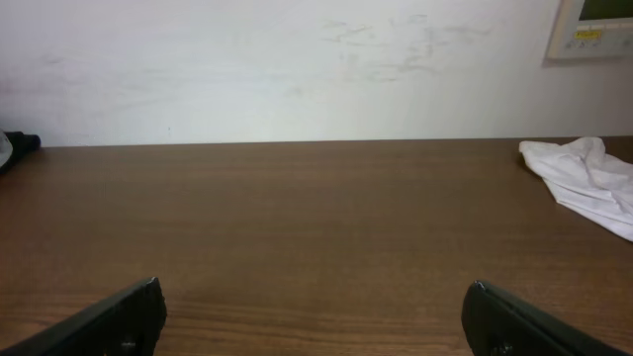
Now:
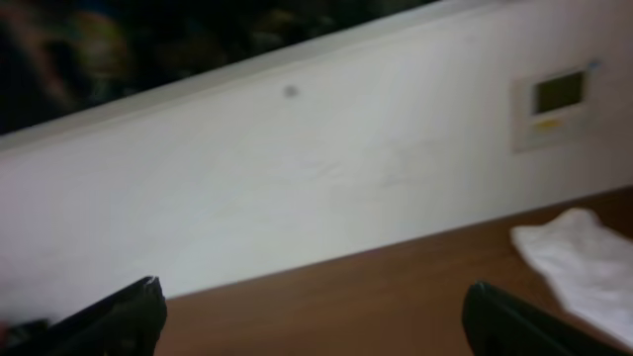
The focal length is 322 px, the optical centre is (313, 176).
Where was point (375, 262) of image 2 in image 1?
[371, 148]
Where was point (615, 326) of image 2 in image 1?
[601, 215]
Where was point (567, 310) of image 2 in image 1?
[557, 200]
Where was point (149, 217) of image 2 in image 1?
[154, 47]
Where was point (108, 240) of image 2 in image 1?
[107, 65]
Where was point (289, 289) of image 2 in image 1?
[279, 154]
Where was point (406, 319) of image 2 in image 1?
[392, 188]
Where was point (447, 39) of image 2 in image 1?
out of view
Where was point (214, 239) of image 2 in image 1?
[214, 89]
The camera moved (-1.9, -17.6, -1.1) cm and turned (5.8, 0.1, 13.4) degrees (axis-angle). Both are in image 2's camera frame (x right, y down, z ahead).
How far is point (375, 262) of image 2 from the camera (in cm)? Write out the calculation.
Same point in image 1: (371, 148)
Lens distortion: small
Corrected for the turn = (371, 148) rotated by (-5.8, -0.1, -13.4) degrees = (366, 168)
Shift in y = 168 - 262 = -94 px
Pixels from centre = 168 - 176 = -8 px
Depth = (focal length × move down - pixels from centre × move ahead) / shift = (322 × (-17.6) - (-8) × (-1.1)) / (-94) = (-5667.2 - 8.8) / (-94) = -5676 / (-94) = 60.4 cm
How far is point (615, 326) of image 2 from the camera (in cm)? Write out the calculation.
Same point in image 1: (601, 215)
Lens distortion: small
Corrected for the turn = (601, 215) rotated by (-5.8, -0.1, -13.4) degrees = (607, 179)
Shift in y = 179 - 326 = -147 px
Pixels from centre = 179 - 176 = 3 px
Depth = (focal length × move down - pixels from centre × move ahead) / shift = (322 × (-17.6) - 3 × (-1.1)) / (-147) = (-5667.2 - (-3.3)) / (-147) = -5663.9 / (-147) = 38.5 cm
